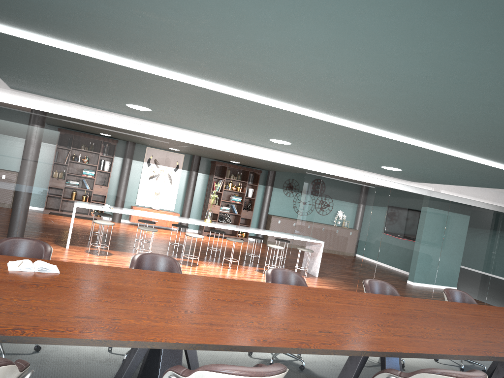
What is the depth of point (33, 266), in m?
2.710
